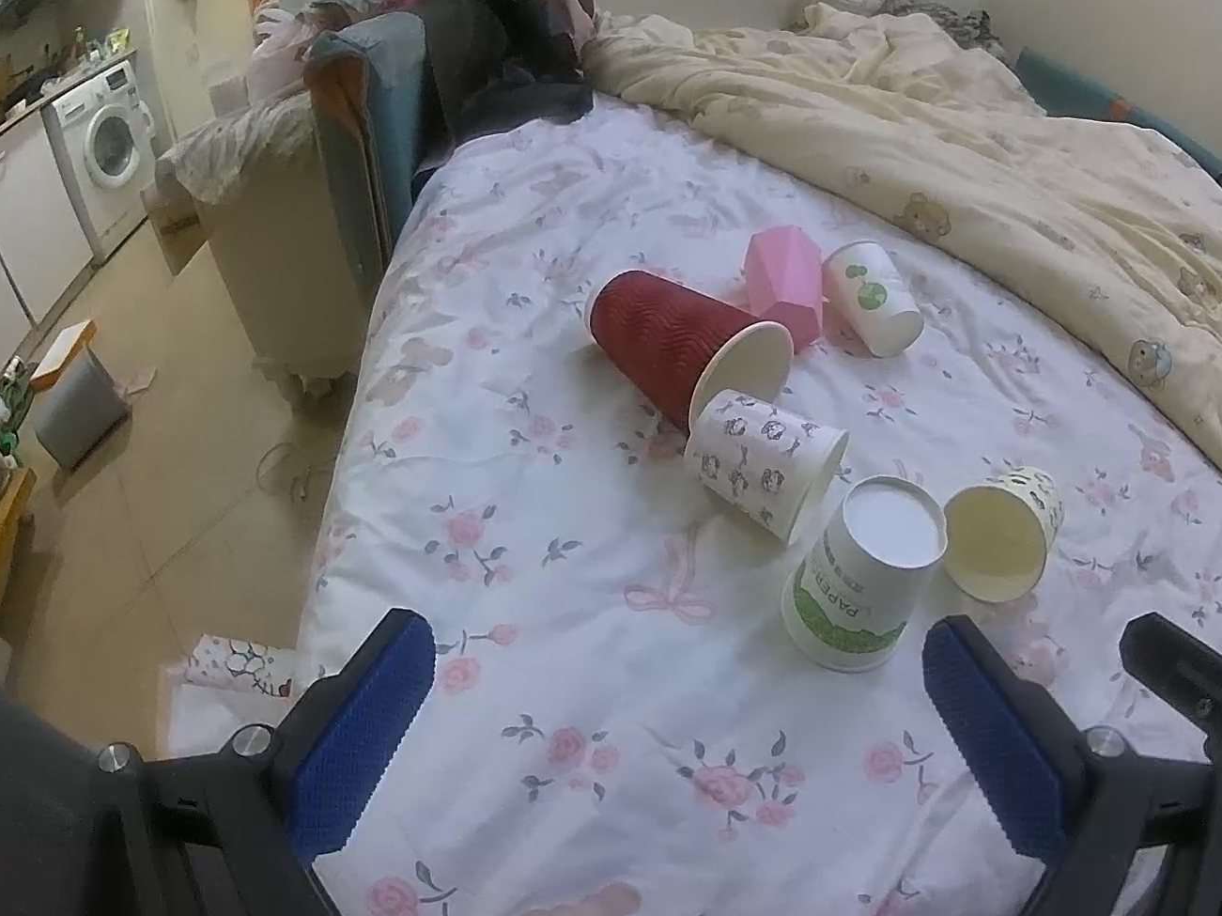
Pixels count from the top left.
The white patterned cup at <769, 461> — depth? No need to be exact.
Around 286 mm.
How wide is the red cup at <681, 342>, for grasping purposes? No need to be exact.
Around 75 mm.
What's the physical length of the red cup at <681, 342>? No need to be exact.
Around 137 mm.
